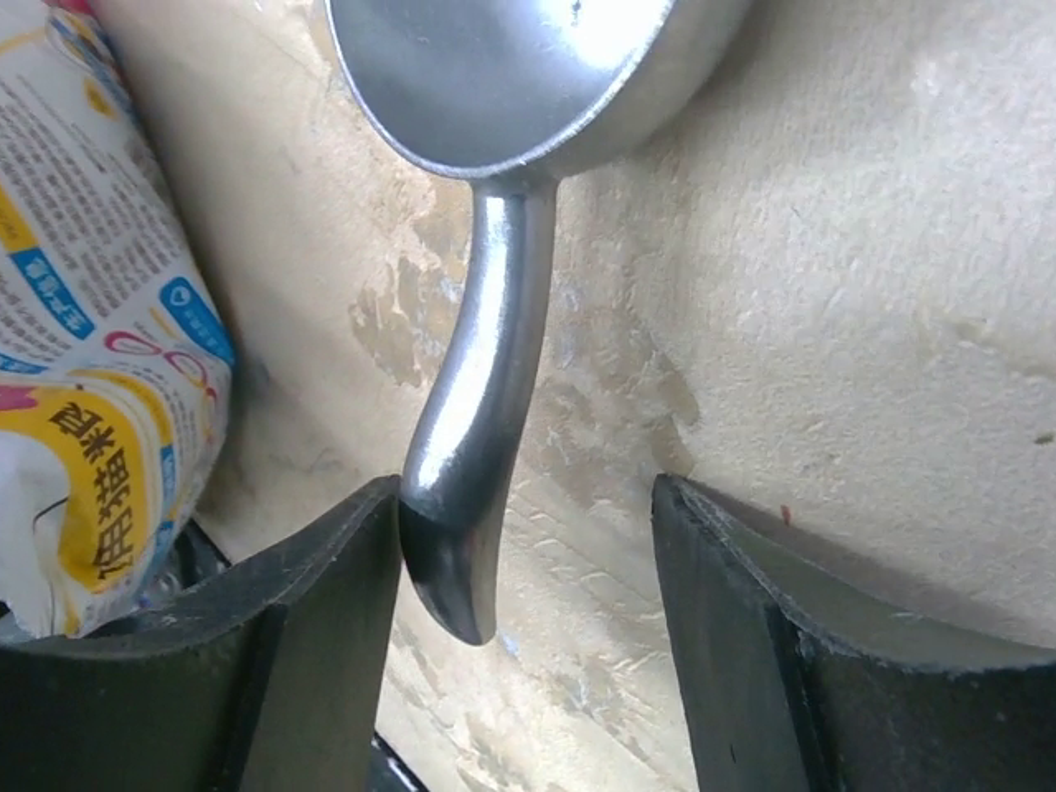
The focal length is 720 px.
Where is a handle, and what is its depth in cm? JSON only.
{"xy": [464, 446], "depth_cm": 12.7}
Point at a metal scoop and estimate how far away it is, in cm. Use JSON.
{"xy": [512, 89], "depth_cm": 10.8}
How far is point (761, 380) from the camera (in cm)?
12.8
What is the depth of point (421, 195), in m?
0.184
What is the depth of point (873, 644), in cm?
6.8
